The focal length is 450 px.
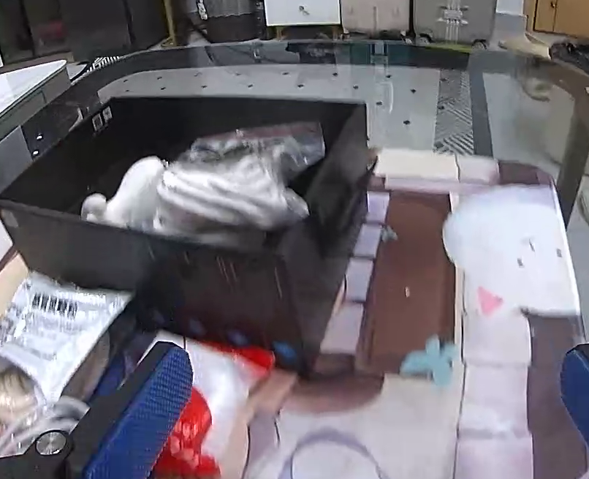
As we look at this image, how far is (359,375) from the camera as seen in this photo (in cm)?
18.9

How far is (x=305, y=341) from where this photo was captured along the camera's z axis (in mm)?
174

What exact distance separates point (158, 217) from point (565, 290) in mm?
200

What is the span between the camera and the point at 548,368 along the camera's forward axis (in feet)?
0.57

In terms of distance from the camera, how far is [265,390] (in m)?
0.19

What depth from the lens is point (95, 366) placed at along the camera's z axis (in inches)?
7.37

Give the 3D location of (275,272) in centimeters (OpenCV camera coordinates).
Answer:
(-0.6, 1.1, 14.9)

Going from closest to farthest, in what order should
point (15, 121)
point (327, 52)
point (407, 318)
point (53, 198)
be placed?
point (407, 318) < point (53, 198) < point (327, 52) < point (15, 121)

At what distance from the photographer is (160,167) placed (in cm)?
24.9

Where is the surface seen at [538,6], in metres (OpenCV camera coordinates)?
(1.178, -1.182, 1.790)

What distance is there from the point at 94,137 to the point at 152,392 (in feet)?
0.73

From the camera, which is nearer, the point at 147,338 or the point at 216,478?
the point at 216,478

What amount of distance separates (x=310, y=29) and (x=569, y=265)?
6.230 feet

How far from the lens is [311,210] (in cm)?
16.3

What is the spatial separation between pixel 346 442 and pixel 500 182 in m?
0.20

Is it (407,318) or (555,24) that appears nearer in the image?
(407,318)

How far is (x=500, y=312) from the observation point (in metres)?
0.20

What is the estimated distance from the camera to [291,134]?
244 millimetres

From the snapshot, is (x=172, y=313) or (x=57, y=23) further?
(x=57, y=23)

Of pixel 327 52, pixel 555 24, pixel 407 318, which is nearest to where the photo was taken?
pixel 407 318

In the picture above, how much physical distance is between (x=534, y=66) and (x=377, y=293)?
0.43m

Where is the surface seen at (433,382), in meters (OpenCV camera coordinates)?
(0.058, 0.062, 0.181)

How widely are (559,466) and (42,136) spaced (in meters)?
0.61
